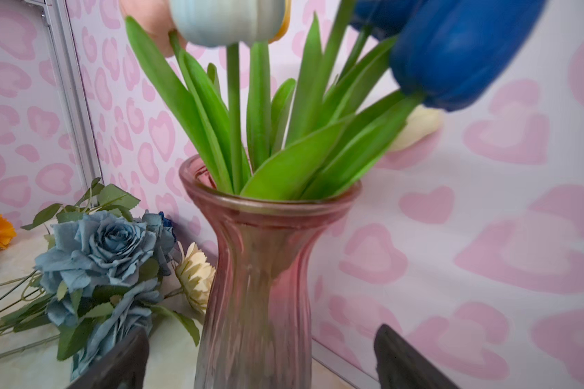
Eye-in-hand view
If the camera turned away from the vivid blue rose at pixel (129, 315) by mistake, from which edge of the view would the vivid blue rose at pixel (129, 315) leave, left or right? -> Left.
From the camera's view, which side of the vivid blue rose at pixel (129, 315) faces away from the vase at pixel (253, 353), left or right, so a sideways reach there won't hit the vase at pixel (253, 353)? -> Left.
